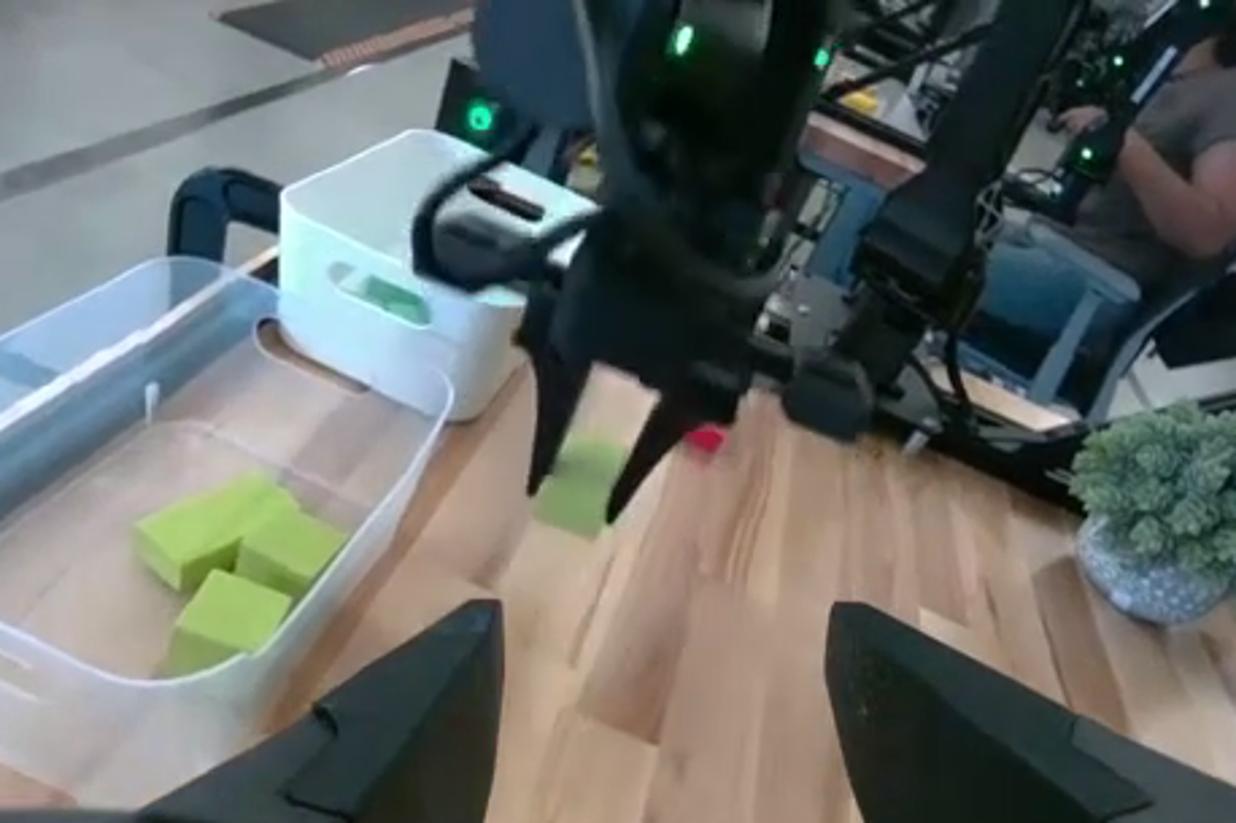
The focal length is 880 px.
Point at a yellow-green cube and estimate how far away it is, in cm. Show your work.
Pixel: (192, 535)
Edges: (147, 566), (290, 495)
Span in the image = √((290 - 147)² + (566 - 495)²) = 160 px
Actual span ≈ 6.0 cm
Depth = focal length · actual span / span in the image = 880 · 6.0 / 160 = 33.0 cm
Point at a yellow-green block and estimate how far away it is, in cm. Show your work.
Pixel: (292, 543)
Edges: (247, 531), (322, 569)
Span in the image = √((322 - 247)² + (569 - 531)²) = 84 px
Actual span ≈ 3.3 cm
Depth = focal length · actual span / span in the image = 880 · 3.3 / 84 = 34.6 cm
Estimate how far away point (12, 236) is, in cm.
187.2
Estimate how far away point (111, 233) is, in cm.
200.7
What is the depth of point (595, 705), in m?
0.365
